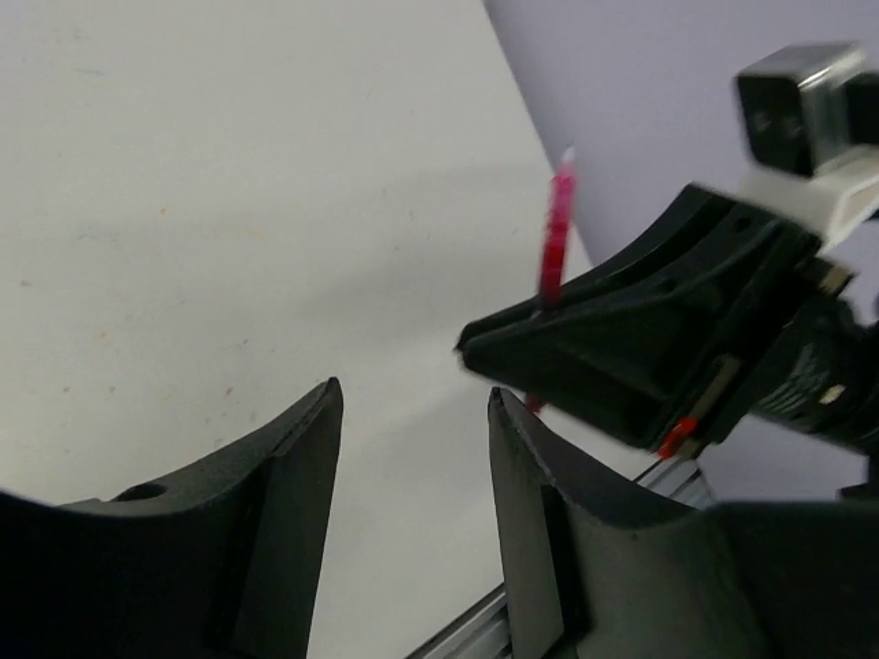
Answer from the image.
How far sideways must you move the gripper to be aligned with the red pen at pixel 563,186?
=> Right 5 cm.
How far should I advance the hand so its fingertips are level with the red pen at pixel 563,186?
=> About 8 cm.
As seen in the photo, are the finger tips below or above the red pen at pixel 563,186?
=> Below.
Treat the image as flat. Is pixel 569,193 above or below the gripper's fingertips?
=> Above.
